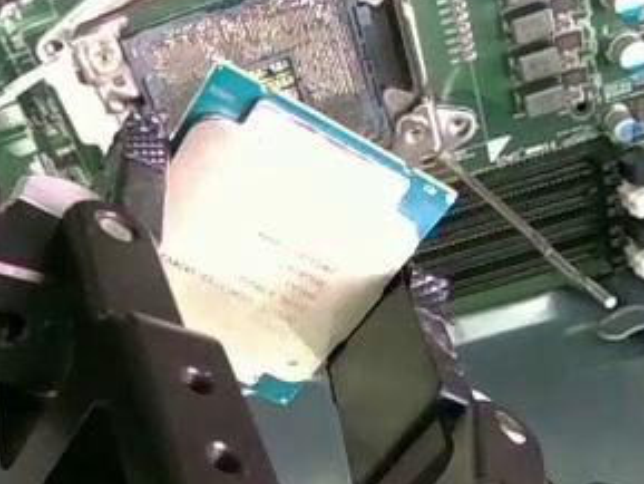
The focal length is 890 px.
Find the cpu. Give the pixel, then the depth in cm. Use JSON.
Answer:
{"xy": [277, 253], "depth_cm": 14.7}

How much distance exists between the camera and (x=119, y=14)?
221 millimetres

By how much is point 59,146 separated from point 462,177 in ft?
0.366

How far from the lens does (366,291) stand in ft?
0.502

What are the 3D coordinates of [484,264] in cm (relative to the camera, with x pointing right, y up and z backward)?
(4.7, -0.7, -27.2)

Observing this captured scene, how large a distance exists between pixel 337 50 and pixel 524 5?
47mm

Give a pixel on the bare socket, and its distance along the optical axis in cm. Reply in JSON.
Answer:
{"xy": [257, 30], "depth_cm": 22.6}

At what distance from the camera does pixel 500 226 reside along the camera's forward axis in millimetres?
264

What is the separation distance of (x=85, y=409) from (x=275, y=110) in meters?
0.065

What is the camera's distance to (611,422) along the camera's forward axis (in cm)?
23.8

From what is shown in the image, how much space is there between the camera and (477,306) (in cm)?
28.0

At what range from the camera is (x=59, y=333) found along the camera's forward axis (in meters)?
0.103

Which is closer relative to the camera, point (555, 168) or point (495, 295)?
point (555, 168)

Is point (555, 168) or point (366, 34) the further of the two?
point (555, 168)

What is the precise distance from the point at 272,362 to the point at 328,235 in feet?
0.090

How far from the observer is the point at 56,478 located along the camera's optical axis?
3.49 inches

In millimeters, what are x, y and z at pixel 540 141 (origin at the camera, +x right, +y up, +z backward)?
(58, 27, -253)

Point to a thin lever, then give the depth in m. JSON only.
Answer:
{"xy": [540, 242], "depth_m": 0.259}

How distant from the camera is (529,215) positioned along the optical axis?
10.34 inches

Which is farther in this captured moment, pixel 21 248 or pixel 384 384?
pixel 384 384
